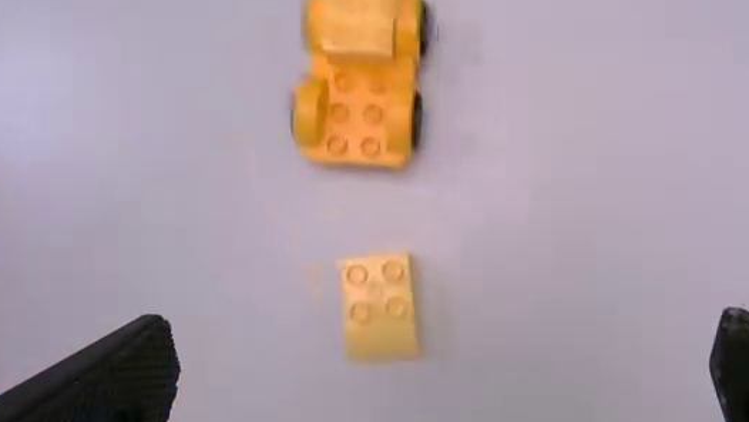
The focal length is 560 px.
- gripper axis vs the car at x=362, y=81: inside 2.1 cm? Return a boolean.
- False
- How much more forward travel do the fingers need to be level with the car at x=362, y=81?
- That'd be 7.4 in.
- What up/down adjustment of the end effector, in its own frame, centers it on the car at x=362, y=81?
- It's 0.8 in down.
